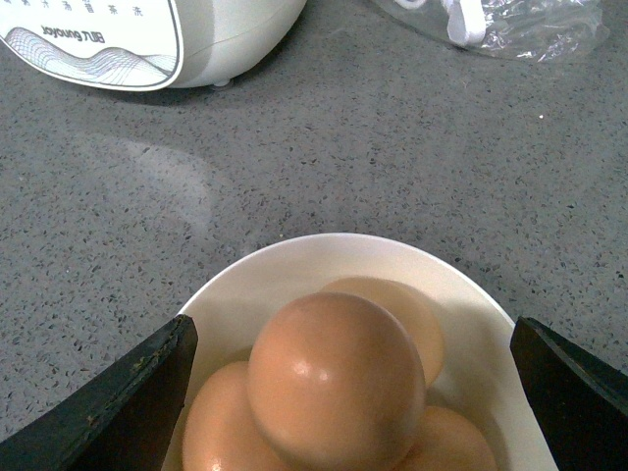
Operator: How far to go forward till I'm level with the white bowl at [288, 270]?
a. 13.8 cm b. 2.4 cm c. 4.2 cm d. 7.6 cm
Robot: c
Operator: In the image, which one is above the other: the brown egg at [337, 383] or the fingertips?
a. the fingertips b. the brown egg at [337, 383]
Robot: a
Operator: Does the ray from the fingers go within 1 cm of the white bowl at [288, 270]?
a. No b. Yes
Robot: a
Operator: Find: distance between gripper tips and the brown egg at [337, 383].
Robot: 2.2 cm
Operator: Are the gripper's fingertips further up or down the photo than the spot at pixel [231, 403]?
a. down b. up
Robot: b
